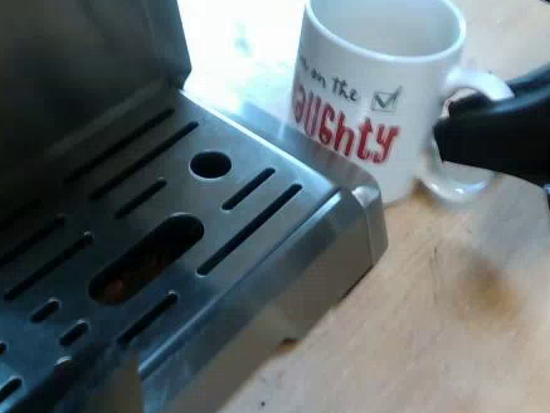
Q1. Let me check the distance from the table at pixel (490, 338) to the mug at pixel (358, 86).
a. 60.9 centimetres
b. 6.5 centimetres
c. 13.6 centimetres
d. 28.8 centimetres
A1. c

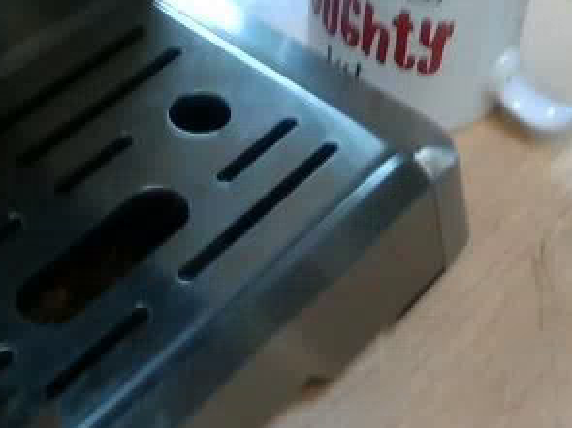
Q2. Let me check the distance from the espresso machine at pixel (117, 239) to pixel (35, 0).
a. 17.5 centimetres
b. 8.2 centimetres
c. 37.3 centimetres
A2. b

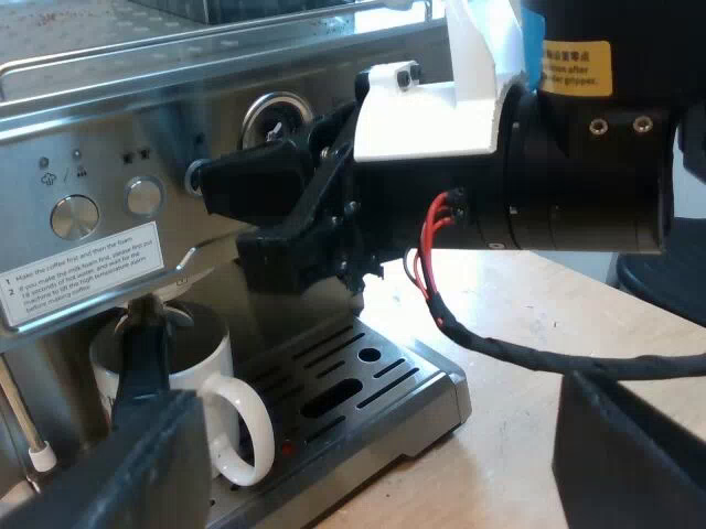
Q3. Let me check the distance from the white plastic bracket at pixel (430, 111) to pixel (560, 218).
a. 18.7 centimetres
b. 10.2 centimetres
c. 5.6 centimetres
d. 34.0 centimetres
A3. c

